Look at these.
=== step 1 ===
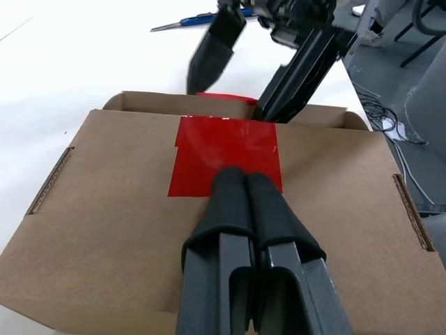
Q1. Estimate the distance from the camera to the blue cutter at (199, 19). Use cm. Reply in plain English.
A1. In this image, the depth of the blue cutter at (199, 19) is roughly 34.6 centimetres.

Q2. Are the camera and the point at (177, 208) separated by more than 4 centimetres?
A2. yes

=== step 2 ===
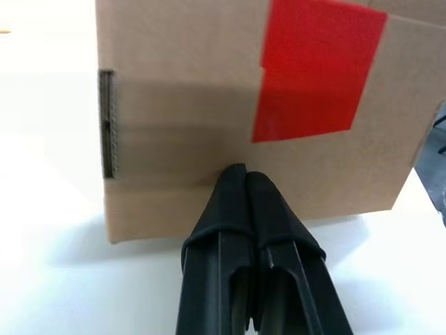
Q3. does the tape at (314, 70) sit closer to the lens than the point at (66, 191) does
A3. yes

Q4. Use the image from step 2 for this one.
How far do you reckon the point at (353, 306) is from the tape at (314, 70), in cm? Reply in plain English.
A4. As the crow flies, the point at (353, 306) to the tape at (314, 70) is 9.6 centimetres.

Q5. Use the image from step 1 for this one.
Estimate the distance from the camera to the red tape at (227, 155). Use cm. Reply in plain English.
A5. The camera is separated from the red tape at (227, 155) by 12.4 centimetres.

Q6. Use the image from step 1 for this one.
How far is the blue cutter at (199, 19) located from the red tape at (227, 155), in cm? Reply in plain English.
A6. Measured in 3D, the distance from the blue cutter at (199, 19) to the red tape at (227, 155) is 29.0 centimetres.

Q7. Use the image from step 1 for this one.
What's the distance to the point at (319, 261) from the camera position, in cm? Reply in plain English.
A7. From the lens, the point at (319, 261) is about 6.2 centimetres away.

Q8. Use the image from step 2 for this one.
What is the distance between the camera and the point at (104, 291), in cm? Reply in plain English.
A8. The point at (104, 291) sits 10.4 centimetres from the camera.

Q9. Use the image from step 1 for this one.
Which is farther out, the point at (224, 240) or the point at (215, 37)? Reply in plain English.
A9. In terms of distance to the camera, between the point at (224, 240) and the point at (215, 37) the larger belongs to the point at (215, 37).

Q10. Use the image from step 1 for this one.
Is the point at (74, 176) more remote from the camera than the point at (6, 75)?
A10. no

